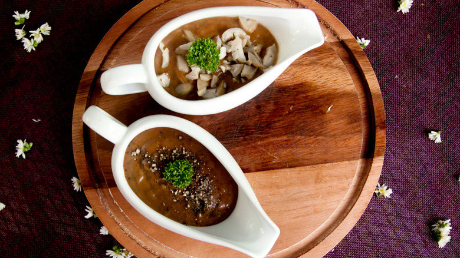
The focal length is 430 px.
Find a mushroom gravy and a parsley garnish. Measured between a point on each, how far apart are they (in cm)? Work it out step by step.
Mushroom gravy: at (234, 56), depth ≈ 38.6 cm
Parsley garnish: at (203, 54), depth ≈ 36.7 cm
Gap across the image ≈ 2.7 cm
Depth gap = 38.6 − 36.7 = 1.9 cm
Straight-line distance = √(gap across the image² + depth gap²) = √(2.7² + 1.9²) = 3.3 cm
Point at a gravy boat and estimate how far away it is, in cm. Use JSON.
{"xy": [274, 19], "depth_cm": 37.2}
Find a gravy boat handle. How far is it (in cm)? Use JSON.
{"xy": [124, 79], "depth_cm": 34.2}
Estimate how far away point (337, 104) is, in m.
0.428
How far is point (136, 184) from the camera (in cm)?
39.7
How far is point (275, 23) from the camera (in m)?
0.376
